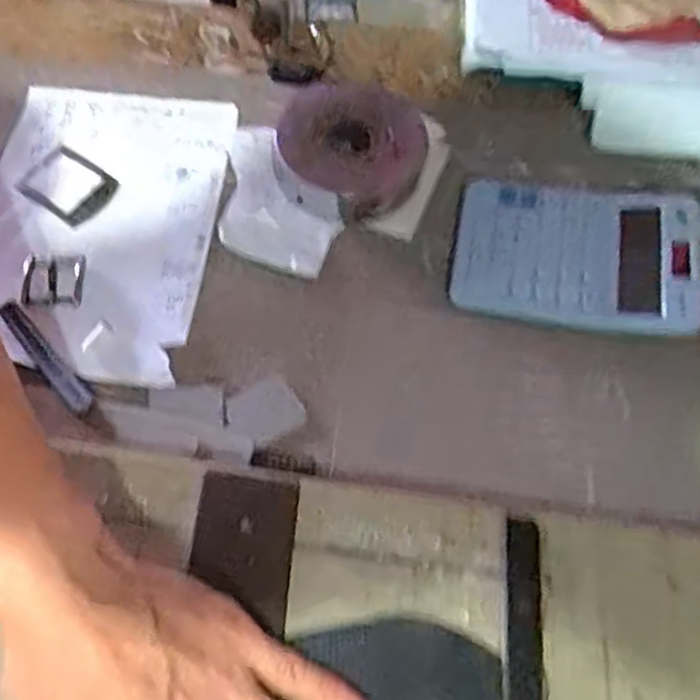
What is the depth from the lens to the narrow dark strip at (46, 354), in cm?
41.8
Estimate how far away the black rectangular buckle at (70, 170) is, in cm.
46.9
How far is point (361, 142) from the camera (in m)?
0.449
